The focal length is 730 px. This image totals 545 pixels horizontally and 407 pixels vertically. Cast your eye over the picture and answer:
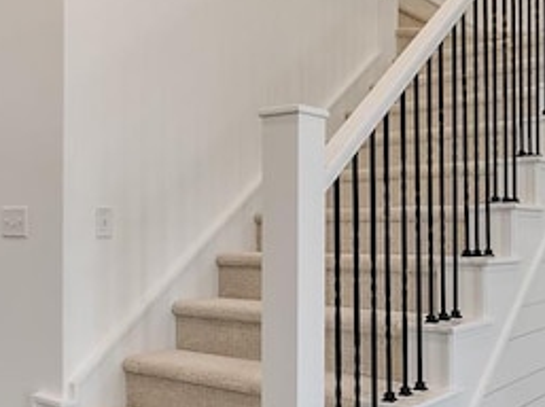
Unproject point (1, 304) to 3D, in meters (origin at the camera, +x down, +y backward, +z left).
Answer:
(0.41, -2.96, 1.10)

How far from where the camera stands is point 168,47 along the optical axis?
3.17 m

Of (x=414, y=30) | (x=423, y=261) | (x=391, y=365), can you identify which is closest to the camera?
(x=391, y=365)

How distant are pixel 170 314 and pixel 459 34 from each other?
1.63 metres

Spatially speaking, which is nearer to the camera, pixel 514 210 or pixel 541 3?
pixel 514 210

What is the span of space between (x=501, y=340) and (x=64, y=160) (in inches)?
67.6

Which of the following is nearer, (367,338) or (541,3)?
(367,338)

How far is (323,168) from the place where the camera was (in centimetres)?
182

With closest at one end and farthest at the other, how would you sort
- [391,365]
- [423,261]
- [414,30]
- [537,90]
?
[391,365], [423,261], [537,90], [414,30]

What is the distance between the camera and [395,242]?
9.55 feet

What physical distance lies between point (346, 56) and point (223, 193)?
1.32 m

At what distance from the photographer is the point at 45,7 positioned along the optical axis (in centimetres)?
280

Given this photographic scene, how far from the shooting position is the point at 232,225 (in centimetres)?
347

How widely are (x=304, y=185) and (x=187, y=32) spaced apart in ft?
5.70

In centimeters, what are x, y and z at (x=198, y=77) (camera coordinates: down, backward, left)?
(-57, -331, 33)

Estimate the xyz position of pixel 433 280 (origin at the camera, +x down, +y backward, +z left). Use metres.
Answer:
(0.25, -2.36, -0.52)

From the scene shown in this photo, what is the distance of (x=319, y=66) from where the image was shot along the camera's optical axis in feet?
13.3

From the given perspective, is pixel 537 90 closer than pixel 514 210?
No

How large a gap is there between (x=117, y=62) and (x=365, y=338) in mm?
1460

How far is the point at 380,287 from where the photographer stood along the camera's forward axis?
272cm

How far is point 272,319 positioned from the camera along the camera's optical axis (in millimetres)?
1764

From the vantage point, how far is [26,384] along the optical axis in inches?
112

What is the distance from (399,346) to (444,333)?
0.64 ft
